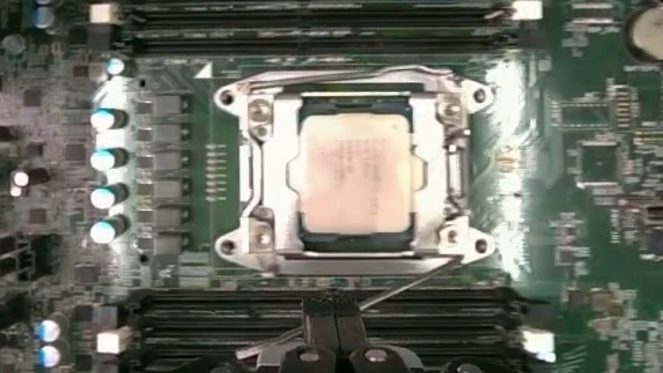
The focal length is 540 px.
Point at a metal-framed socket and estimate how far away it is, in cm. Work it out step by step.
Pixel: (253, 185)
Endpoints: (241, 170), (467, 170)
Span in the image = 467 - 241 = 226 px
Actual span ≈ 8.2 cm
Distance = focal length * actual span / span in the image = 540 * 8.2 / 226 = 19.6 cm
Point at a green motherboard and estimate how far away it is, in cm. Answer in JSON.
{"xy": [627, 185], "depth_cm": 20.0}
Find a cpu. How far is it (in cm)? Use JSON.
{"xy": [356, 173], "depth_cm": 19.3}
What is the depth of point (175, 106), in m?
0.195
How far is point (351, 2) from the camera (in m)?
0.201
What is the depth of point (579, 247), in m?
0.200
